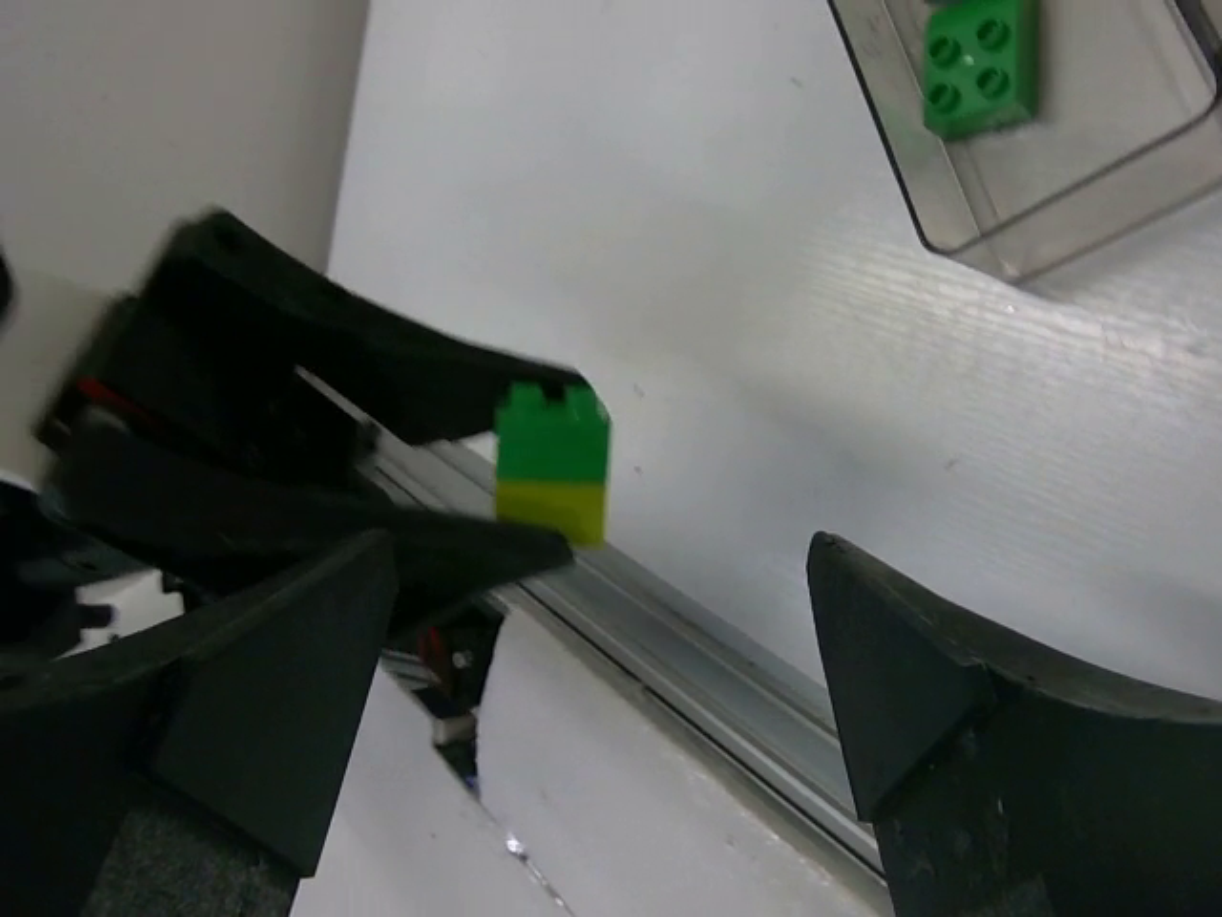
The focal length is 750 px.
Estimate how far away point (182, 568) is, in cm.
18.1
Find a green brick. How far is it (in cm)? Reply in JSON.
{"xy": [982, 42], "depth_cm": 24.6}
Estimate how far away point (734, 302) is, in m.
0.35
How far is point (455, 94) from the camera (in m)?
0.51
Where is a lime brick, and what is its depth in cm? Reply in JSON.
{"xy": [569, 507], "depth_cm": 20.9}
